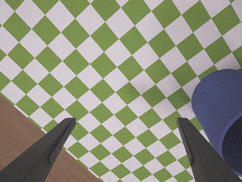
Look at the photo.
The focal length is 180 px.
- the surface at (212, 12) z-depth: 0.16 metres
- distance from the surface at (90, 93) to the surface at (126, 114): 0.05 metres
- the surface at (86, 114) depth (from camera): 0.22 metres
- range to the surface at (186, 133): 0.10 metres
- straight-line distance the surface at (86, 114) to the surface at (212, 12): 0.17 metres
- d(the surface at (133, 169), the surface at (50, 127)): 0.12 metres
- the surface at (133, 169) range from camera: 0.24 metres
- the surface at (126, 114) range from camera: 0.21 metres
